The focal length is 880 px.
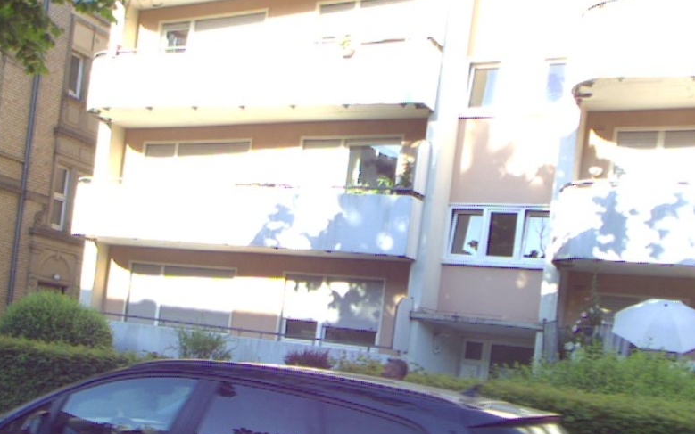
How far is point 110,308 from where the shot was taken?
20.4 m

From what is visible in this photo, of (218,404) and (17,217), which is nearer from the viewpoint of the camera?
(218,404)

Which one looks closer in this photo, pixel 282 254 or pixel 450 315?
pixel 450 315

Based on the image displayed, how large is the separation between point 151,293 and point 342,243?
5726 mm

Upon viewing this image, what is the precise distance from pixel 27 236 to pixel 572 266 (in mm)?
16144

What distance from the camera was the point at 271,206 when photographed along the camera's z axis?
683 inches

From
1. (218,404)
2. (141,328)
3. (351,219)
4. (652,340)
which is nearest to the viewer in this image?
(218,404)

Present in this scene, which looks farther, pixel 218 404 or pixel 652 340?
pixel 652 340

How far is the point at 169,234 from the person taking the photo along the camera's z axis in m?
18.1

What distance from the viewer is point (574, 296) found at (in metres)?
15.7

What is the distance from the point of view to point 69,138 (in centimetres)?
2610

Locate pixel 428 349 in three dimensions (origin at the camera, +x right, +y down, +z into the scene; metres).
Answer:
(1.52, 2.40, 16.54)

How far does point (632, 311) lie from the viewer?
44.6 feet

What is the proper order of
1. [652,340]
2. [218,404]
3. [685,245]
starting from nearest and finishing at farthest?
[218,404]
[652,340]
[685,245]

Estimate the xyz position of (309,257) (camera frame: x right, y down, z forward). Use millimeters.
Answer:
(-811, 817, 18210)

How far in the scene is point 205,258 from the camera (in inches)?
764

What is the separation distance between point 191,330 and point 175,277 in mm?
1276

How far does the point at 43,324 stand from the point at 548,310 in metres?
8.89

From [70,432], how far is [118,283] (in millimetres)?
16349

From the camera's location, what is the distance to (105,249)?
20.6 metres

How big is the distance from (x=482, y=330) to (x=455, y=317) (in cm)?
90

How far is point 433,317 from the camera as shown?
1614cm

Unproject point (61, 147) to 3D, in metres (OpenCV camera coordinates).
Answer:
(-8.42, -1.95, 25.93)
